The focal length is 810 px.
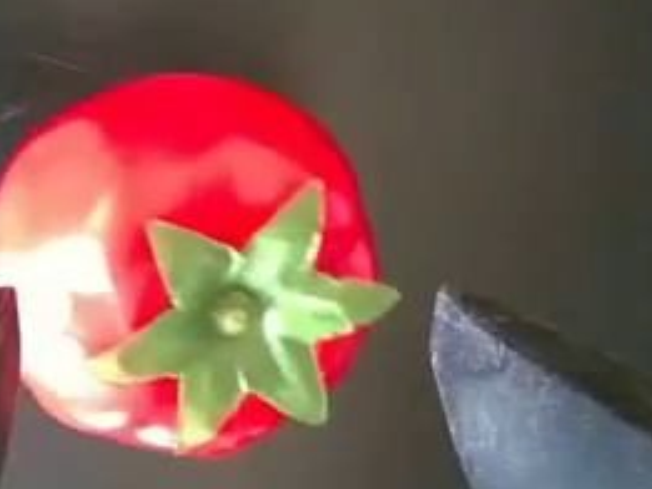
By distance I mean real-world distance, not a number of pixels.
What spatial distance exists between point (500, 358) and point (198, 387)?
0.043 metres

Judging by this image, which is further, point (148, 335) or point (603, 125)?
point (603, 125)

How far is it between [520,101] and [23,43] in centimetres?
11.4

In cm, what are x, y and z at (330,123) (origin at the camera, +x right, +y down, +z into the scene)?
(0.1, -2.7, 18.5)

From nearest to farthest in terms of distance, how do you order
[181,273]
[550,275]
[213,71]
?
[181,273] → [213,71] → [550,275]

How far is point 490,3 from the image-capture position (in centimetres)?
19.0

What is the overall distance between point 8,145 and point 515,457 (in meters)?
0.120

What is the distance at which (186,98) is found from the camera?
0.411 ft

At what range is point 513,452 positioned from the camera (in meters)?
0.093

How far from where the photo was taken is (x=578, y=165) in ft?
0.683

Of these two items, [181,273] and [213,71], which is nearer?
[181,273]

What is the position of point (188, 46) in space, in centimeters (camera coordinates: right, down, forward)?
(-2.9, -4.3, 17.0)

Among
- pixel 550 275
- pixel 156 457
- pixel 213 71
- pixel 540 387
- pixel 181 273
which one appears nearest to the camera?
pixel 540 387

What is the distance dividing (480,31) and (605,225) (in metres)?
0.059

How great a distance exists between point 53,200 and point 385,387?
11.4 cm

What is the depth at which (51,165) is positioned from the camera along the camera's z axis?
0.396 feet

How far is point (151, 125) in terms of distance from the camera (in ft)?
0.395

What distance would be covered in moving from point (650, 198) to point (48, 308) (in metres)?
0.158

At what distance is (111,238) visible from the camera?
0.368 ft

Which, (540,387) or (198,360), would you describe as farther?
(198,360)

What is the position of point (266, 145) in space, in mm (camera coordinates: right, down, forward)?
(-9, -15, 122)

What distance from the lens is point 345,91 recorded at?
18.4cm

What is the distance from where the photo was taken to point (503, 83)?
0.196 m
